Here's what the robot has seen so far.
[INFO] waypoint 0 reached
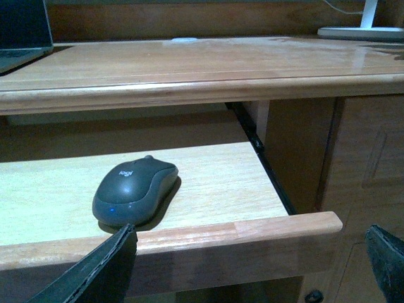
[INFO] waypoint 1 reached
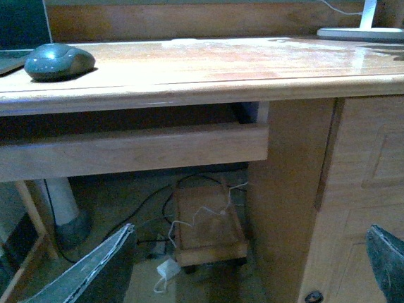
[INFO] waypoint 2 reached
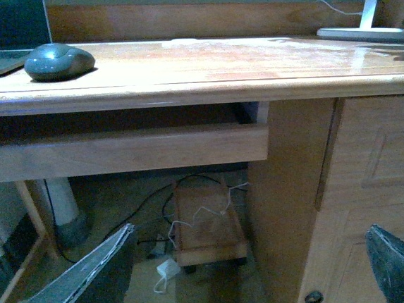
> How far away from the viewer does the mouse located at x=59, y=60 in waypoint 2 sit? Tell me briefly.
The camera sees the mouse located at x=59, y=60 in waypoint 2 at a depth of 12.8 inches.
